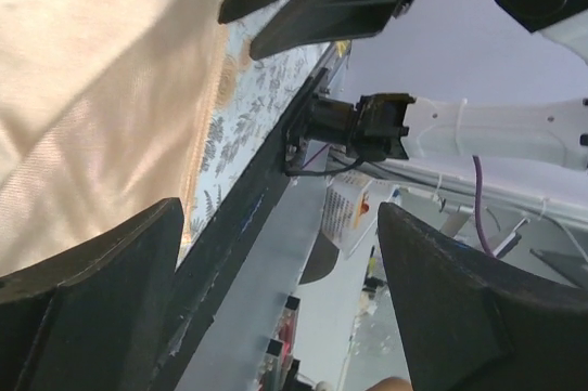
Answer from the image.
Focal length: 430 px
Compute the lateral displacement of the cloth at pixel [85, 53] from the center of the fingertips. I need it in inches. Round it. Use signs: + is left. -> 3
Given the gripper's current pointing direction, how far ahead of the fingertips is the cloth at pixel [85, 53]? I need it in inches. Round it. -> 2
